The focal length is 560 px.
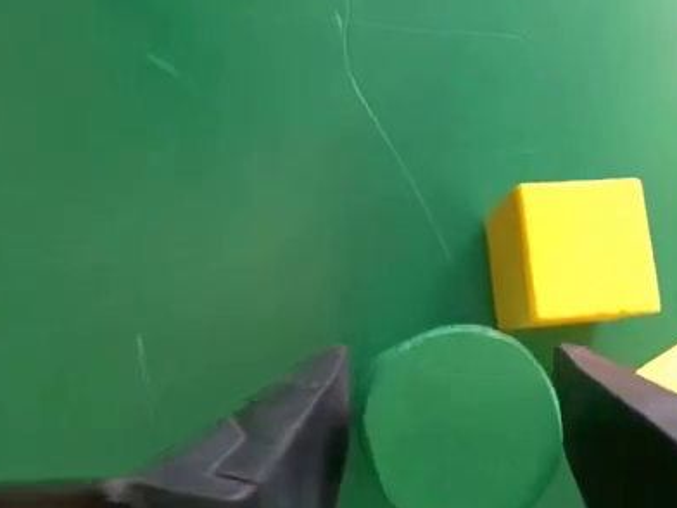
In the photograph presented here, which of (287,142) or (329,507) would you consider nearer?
(329,507)

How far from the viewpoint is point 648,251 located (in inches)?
4.64

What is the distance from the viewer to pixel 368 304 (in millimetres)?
147

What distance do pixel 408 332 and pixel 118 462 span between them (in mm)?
76

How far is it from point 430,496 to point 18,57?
153 mm

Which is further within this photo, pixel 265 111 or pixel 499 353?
pixel 265 111

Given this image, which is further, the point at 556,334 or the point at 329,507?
the point at 556,334

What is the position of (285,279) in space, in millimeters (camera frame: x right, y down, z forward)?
(-13, 7, 148)

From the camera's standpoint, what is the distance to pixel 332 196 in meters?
0.153

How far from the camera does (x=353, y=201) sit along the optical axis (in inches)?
6.00

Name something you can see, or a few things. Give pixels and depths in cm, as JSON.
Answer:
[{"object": "yellow cube", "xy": [572, 247], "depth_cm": 11.8}, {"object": "green cylinder", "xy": [460, 424], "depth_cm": 8.1}]

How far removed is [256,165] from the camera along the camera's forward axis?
0.507 ft

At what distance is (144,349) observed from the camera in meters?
0.145

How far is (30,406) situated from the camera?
143 mm

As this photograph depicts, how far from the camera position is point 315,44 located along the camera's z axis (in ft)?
0.530

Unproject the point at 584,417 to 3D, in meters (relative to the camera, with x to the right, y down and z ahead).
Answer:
(0.040, 0.026, 0.087)

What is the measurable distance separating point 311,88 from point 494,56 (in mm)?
54

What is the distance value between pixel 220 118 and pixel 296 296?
0.052m
